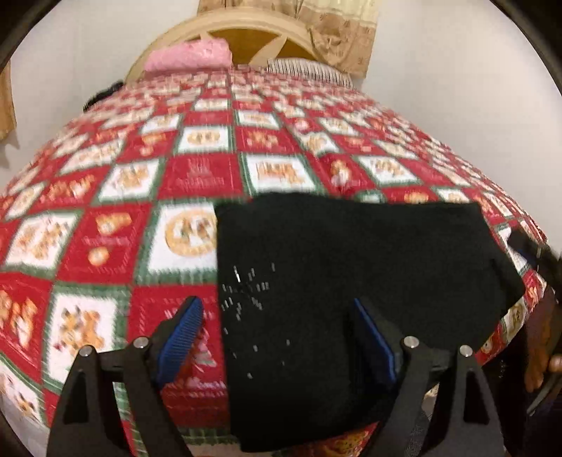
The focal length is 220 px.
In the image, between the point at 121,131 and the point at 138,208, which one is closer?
the point at 138,208

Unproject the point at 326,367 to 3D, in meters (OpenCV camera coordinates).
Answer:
(0.026, 0.063, 0.092)

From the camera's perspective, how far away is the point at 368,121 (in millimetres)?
510

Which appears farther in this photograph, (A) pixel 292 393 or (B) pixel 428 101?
(B) pixel 428 101

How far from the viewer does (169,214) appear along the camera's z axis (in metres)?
0.183

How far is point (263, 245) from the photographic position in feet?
0.440

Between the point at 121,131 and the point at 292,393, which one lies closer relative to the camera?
the point at 292,393

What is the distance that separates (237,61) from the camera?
3.999 feet

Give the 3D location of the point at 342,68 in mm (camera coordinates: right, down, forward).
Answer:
(571, -1448, 1325)

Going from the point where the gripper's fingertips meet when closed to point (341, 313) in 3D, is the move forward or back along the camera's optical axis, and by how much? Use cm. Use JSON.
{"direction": "back", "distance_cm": 2.0}

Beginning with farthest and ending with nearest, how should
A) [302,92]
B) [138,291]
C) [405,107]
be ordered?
[405,107], [302,92], [138,291]

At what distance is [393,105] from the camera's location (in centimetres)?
157.7

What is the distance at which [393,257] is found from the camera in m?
0.133

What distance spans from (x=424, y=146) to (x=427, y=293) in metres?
0.652

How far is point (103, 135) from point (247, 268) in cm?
45.4

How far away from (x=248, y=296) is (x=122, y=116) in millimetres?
575

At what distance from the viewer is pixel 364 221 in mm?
155

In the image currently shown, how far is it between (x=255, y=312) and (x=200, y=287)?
0.052 metres

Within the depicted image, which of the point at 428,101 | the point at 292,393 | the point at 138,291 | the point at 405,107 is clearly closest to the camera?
the point at 292,393

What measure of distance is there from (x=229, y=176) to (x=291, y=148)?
0.121 metres

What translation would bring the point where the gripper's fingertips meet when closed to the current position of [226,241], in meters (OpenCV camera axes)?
(-0.032, -0.034, 0.009)

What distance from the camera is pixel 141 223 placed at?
0.171 m

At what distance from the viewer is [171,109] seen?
0.379 m

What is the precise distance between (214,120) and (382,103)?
2046 mm

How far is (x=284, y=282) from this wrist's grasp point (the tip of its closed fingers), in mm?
16

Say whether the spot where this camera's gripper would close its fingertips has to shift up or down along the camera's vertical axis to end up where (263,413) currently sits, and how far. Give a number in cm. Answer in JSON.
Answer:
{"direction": "down", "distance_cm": 4.8}

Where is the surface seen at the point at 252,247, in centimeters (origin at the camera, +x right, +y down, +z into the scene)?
(-1.4, 0.5, 13.4)
